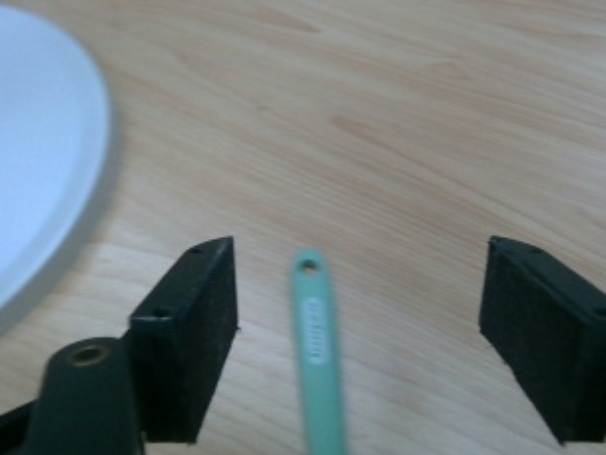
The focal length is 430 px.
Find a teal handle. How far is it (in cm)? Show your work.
Pixel: (313, 314)
Edges: (300, 366), (338, 362)
Size in pixels = √((338 - 300)² + (366 - 362)²) = 38 px
True size ≈ 1.3 cm
Depth = focal length · true size / size in pixels = 430 · 1.3 / 38 = 14.7 cm
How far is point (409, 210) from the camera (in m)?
0.18
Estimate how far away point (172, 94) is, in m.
0.21
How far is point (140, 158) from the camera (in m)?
0.20
